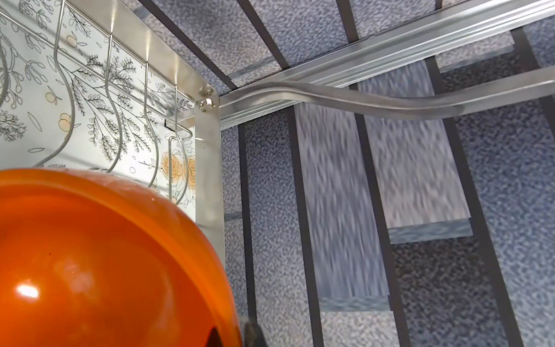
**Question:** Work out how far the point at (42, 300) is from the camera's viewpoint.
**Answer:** 4.3 inches.

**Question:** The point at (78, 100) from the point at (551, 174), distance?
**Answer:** 17.4 inches.

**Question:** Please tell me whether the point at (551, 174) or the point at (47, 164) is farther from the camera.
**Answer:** The point at (551, 174).

